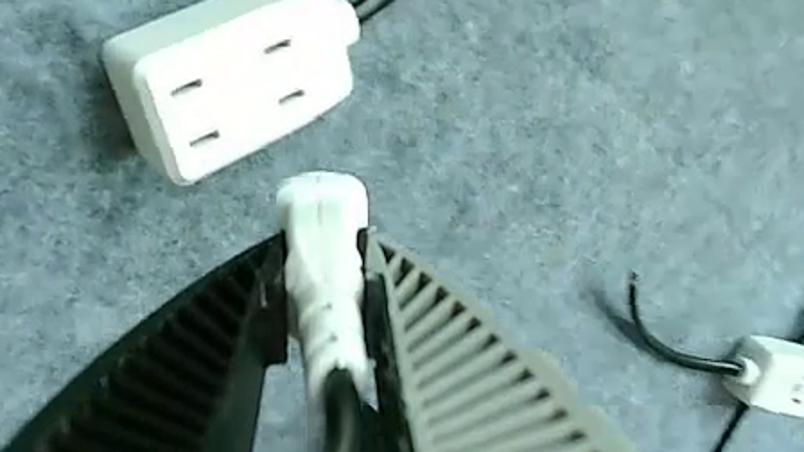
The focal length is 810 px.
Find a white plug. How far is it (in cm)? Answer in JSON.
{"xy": [316, 216], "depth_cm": 13.4}
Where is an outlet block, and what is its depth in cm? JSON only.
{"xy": [232, 76], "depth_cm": 17.6}
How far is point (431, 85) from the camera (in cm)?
25.3
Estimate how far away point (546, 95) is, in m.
0.29
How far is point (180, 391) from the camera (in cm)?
9.7
